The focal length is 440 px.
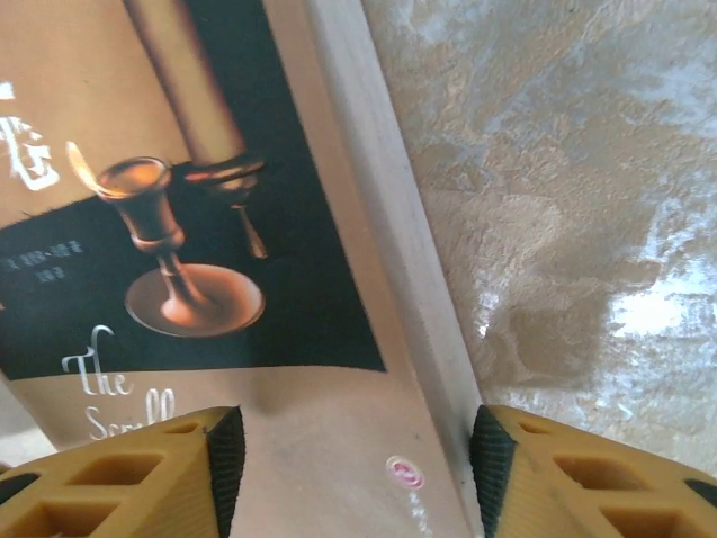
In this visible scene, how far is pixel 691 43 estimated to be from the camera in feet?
0.215

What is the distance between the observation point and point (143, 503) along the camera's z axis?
0.057m

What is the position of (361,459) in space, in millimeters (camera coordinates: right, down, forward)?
(1, 49, 113)

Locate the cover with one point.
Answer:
(224, 224)

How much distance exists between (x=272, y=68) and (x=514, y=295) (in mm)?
63

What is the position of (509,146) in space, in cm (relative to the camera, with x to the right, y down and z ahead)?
(2.7, -2.2, 7.9)

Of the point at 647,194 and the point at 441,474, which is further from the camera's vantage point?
the point at 441,474

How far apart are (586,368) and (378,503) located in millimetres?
67

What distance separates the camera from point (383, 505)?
122mm

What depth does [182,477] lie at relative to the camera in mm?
64

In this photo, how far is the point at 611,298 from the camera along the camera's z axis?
0.086 m

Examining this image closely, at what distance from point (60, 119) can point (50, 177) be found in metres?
0.013

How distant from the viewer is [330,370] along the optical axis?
97mm

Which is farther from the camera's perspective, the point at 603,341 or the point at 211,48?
the point at 603,341

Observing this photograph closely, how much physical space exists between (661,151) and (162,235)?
0.092m

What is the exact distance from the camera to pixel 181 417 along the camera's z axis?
0.083 metres

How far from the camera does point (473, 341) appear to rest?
10.0cm
